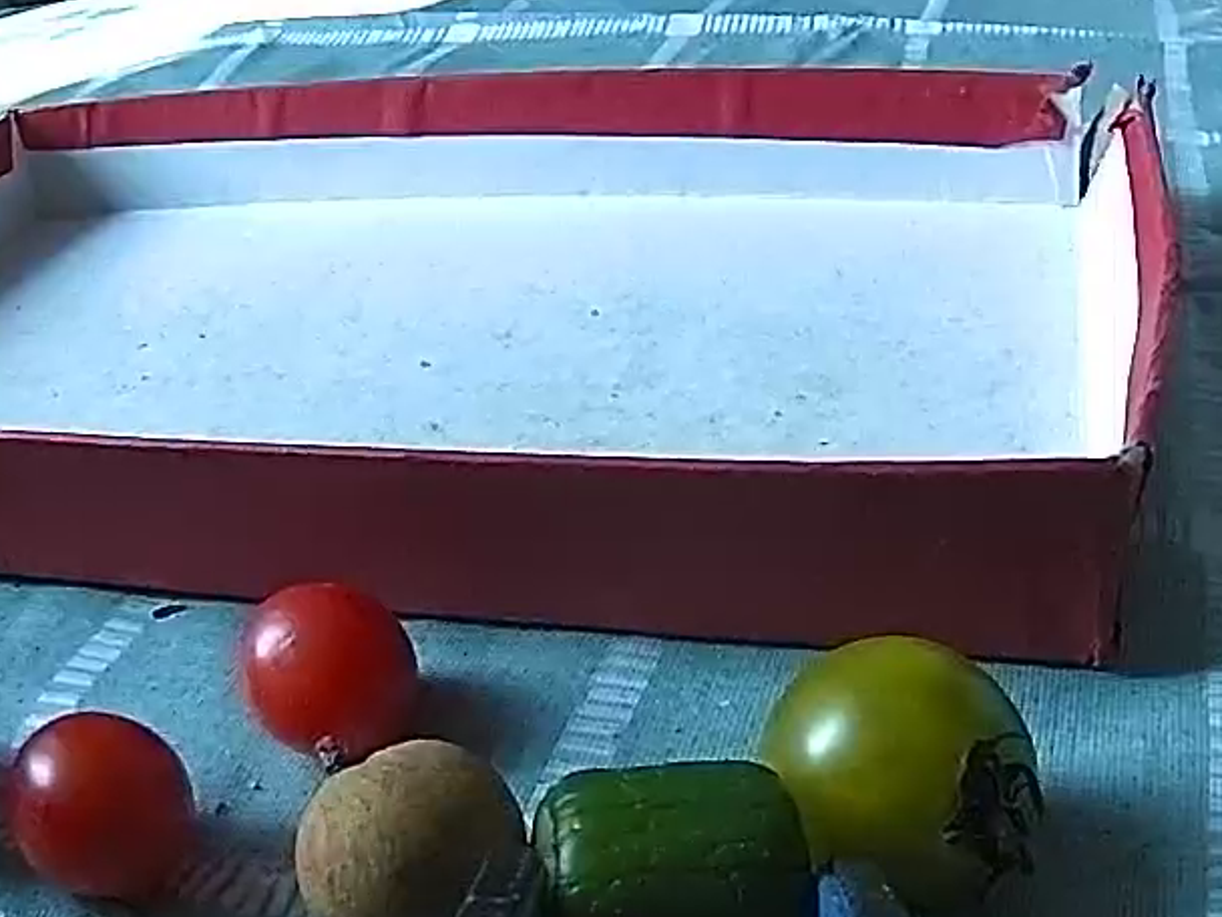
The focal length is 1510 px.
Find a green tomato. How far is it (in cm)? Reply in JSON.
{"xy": [899, 753], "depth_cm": 16.6}
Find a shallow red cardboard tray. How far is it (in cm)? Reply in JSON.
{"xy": [7, 463], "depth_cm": 23.6}
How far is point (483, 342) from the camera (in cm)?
32.3
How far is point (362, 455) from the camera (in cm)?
21.8
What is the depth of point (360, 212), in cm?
39.3
